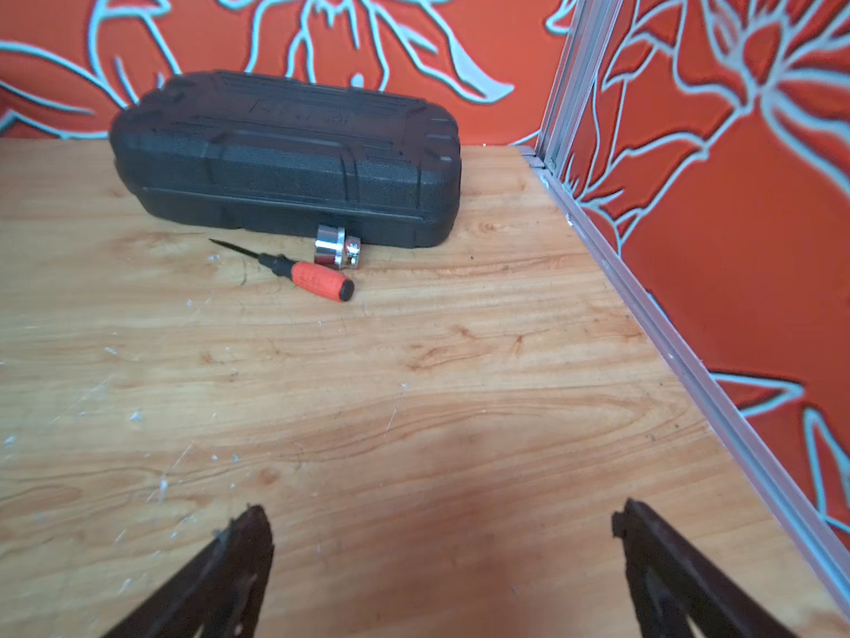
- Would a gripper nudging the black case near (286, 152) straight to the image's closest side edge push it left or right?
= left
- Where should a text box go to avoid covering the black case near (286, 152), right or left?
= right
